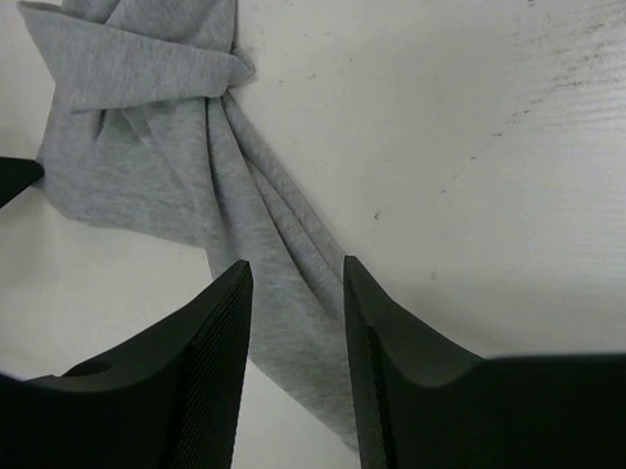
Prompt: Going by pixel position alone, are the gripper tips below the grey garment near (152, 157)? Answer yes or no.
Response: Yes.

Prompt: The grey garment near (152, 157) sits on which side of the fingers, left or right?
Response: Left.

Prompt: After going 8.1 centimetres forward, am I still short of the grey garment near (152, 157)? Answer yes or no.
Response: Yes.

